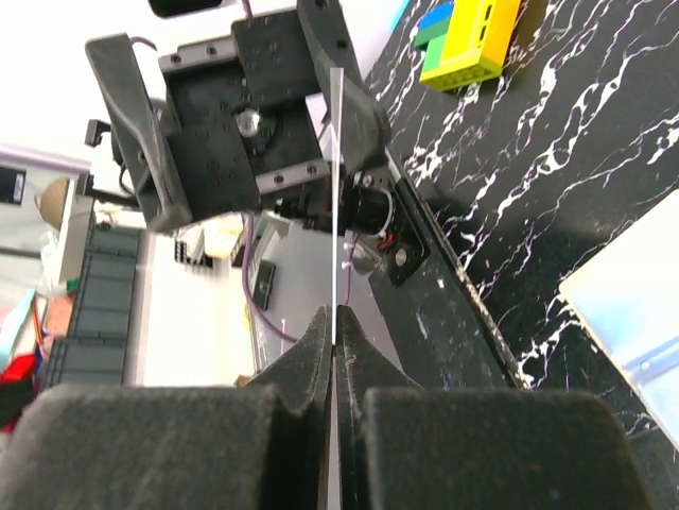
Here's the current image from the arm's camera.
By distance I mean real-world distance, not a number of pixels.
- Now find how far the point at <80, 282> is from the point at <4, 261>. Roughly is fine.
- Close to 659 millimeters.
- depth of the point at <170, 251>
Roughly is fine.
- The camera is 2880 millimeters from the point at <170, 251>.
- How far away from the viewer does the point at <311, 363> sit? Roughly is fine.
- Close to 91 millimeters.
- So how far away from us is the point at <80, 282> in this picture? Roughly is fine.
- Around 2408 millimeters.
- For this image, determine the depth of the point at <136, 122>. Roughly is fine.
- Maybe 185 millimeters.
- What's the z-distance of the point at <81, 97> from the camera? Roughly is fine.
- Around 652 millimeters.
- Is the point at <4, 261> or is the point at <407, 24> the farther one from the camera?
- It would be the point at <4, 261>.
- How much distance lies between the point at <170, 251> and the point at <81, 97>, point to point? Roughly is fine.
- My estimate is 2365 millimeters.
